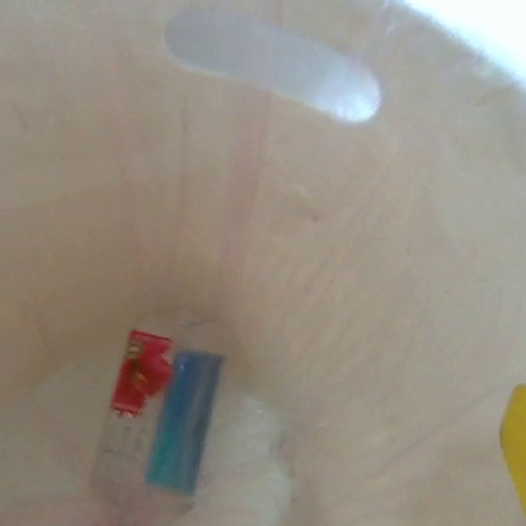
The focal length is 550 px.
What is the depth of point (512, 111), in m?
0.171
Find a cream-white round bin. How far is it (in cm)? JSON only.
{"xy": [9, 177], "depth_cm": 24.3}
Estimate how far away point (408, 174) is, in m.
0.209
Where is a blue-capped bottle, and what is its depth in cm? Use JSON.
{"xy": [162, 401], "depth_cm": 36.6}
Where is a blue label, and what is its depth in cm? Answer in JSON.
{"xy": [174, 462], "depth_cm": 35.6}
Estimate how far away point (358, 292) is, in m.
0.262
